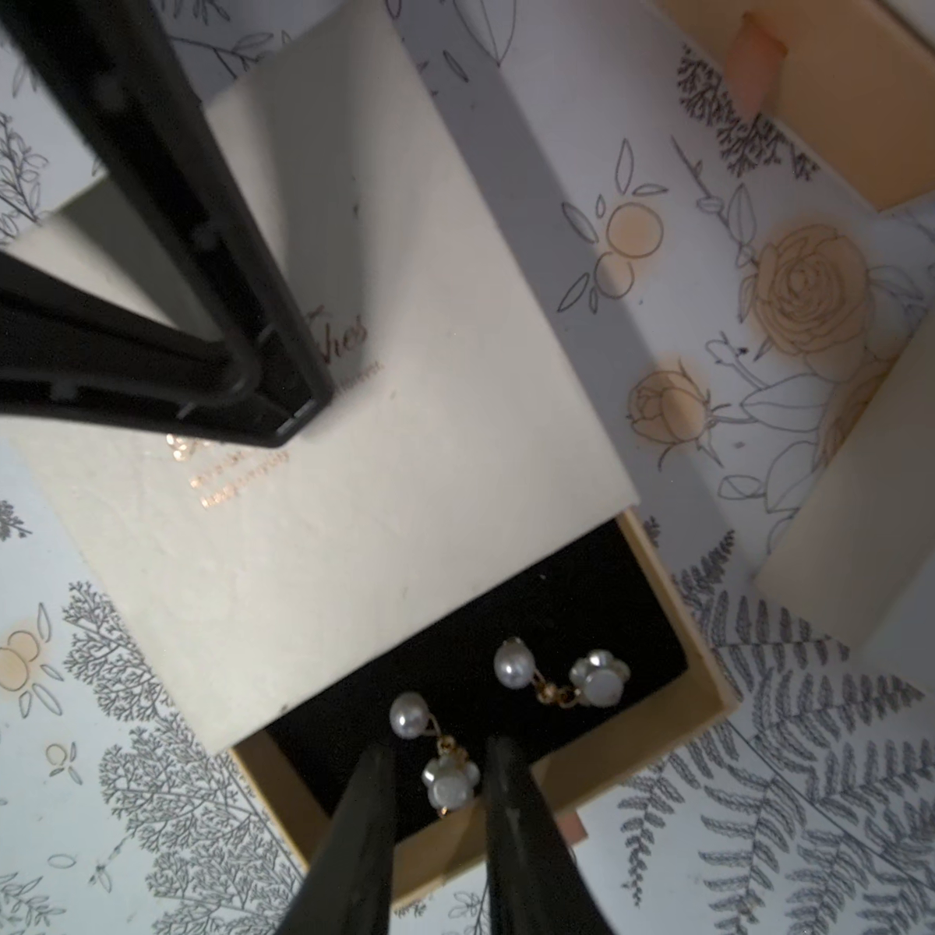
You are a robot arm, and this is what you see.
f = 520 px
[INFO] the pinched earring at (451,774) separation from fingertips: 0.018 m
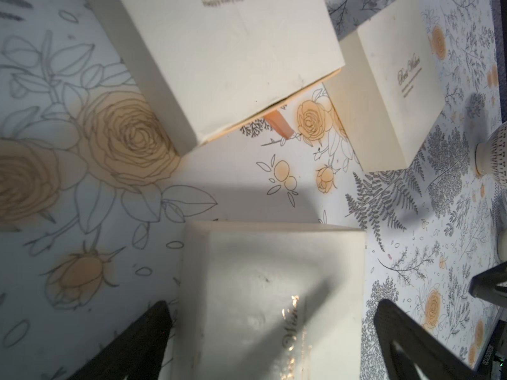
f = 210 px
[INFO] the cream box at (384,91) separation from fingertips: 0.137 m
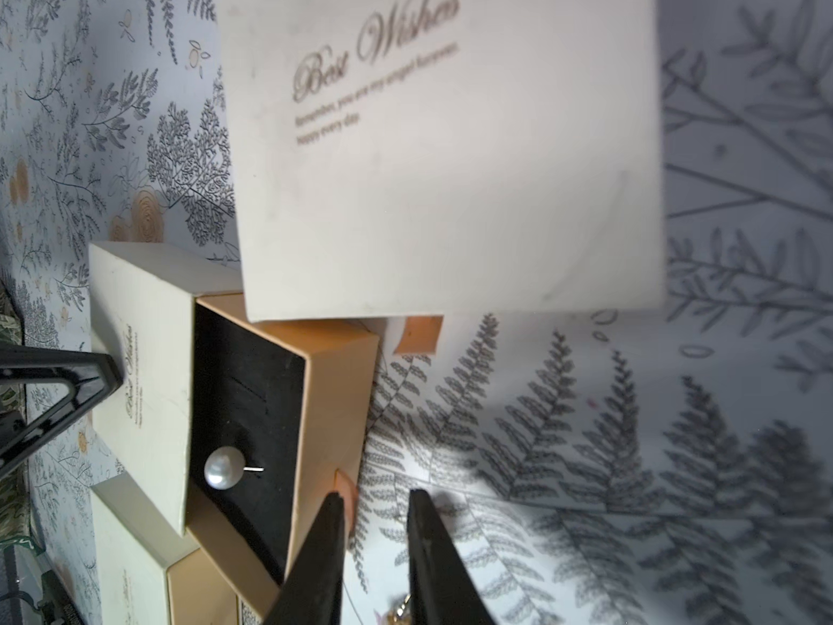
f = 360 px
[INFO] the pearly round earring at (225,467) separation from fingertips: 0.064 m
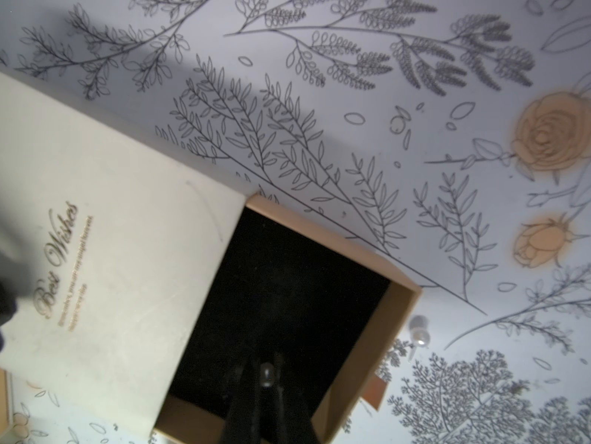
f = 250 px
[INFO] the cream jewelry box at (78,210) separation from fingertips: 0.083 m
